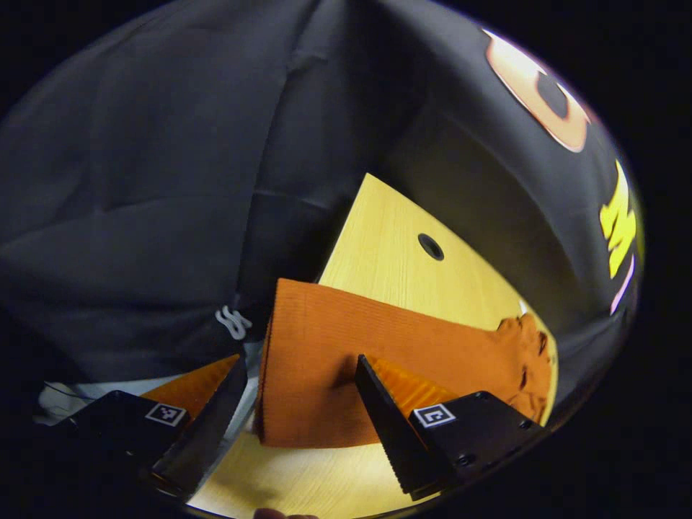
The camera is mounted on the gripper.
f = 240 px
Tell me the distance between the camera and the surface at (479, 197).
(1) 36.1 centimetres (2) 77.7 centimetres (3) 16.8 centimetres (4) 7.8 centimetres

1

Please report how much more distance separates the camera from the surface at (135, 373) than from the surface at (161, 149).
(1) 13.7 centimetres (2) 22.6 centimetres (3) 37.3 centimetres (4) 61.6 centimetres

1

Camera-wise, the surface at (209, 374) or the surface at (177, 225), which is closer?
(1) the surface at (177, 225) (2) the surface at (209, 374)

2

What's the z-distance of the surface at (409, 391) from the camera?
(1) 9.7 centimetres (2) 5.3 centimetres

1

Measure the straight-line distance from the surface at (177, 225) to the surface at (135, 373).
(1) 50.0 centimetres (2) 25.4 centimetres (3) 18.1 centimetres (4) 35.6 centimetres

1

